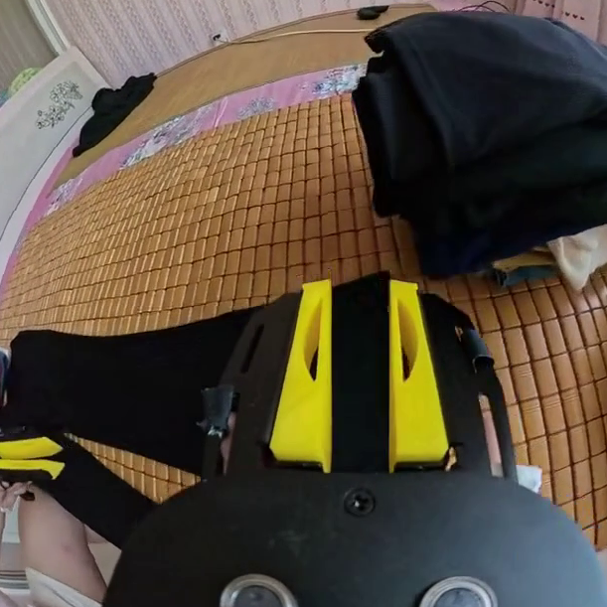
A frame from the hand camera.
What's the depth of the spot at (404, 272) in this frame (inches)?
Approximately 12.8 inches.
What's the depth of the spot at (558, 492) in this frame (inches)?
Approximately 6.7 inches.
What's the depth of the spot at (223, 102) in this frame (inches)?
Approximately 28.2 inches.
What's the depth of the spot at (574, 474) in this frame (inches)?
Approximately 6.6 inches.
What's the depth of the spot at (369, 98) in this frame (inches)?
Approximately 6.8 inches.
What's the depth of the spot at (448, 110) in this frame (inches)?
Approximately 5.9 inches.
